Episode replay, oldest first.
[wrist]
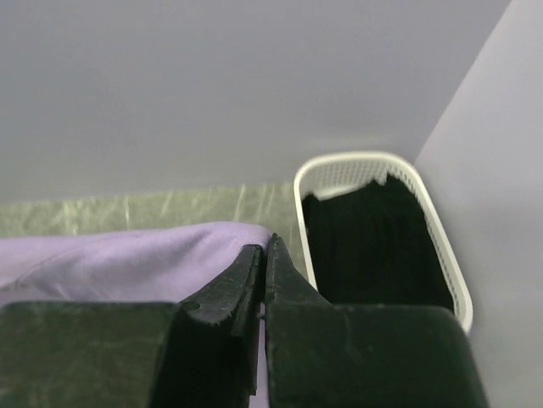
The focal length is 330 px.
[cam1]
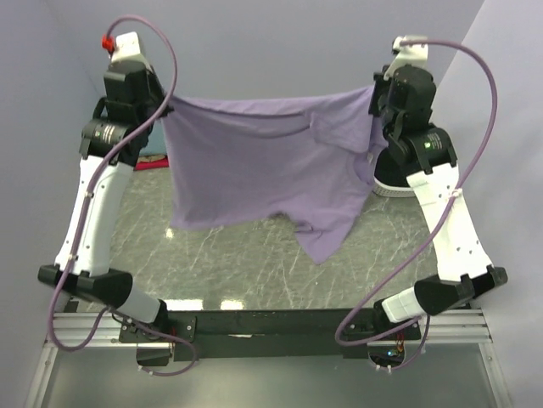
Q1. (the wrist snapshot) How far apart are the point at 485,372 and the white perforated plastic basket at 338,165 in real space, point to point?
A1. 42.6 centimetres

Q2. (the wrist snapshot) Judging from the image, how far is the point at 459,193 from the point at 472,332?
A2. 23.5 centimetres

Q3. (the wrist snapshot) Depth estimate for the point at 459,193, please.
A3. 56.2 centimetres

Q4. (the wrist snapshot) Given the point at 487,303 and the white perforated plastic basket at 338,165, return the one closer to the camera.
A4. the point at 487,303

